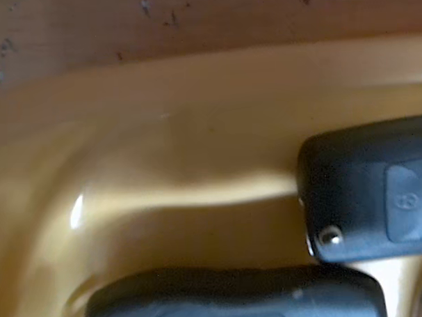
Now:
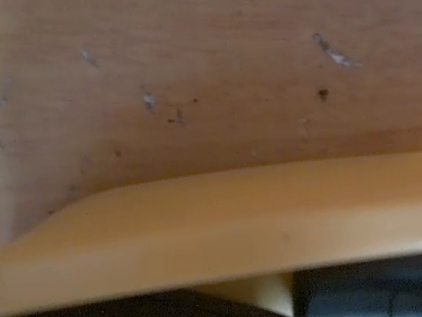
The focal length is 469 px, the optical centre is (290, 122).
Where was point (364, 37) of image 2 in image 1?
out of view
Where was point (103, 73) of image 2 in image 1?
out of view
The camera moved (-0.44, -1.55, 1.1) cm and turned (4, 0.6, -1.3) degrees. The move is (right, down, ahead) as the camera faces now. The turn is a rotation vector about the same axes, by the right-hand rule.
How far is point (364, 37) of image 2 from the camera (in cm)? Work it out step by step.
In image 1: out of view, so can't triangulate
Estimated depth ≈ 11.3 cm
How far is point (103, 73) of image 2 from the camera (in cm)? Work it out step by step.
In image 1: out of view, so can't triangulate
Estimated depth ≈ 10.6 cm
